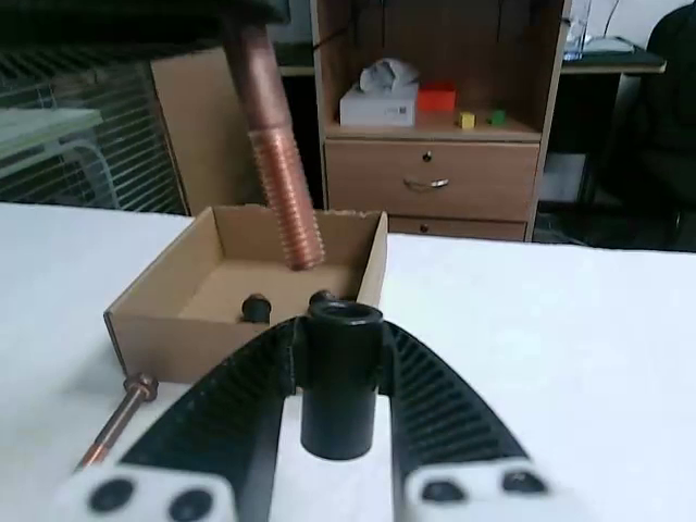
(1) Which is at a greater distance from the camera, the bolt @ (274, 158) or the box @ (184, 288)?
Solution: the box
(2) For this image, determine the depth of the surface at (356, 44).
Solution: about 1.300 m
(3) Along the viewing direction, how far away is the black sleeve @ (340, 374)?
Solution: about 0.122 m
(4) What's farther from the viewpoint: the surface at (376, 346) or the surface at (676, 334)?
Solution: the surface at (676, 334)
(5) Is it the case that the surface at (86, 301) is closer to the camera than the surface at (212, 172)?
Solution: yes
